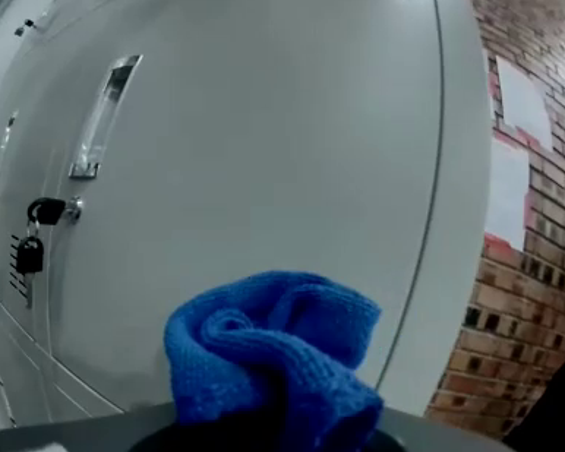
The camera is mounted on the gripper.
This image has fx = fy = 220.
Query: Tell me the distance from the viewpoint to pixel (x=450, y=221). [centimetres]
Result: around 8.8 centimetres
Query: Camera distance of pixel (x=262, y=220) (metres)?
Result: around 0.103 metres
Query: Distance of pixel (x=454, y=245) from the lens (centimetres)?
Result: around 8.6 centimetres
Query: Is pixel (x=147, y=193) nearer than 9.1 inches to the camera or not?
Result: yes
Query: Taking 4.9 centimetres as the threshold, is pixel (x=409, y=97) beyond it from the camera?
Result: yes
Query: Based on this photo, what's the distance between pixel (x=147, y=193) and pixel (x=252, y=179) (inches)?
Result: around 2.5 inches
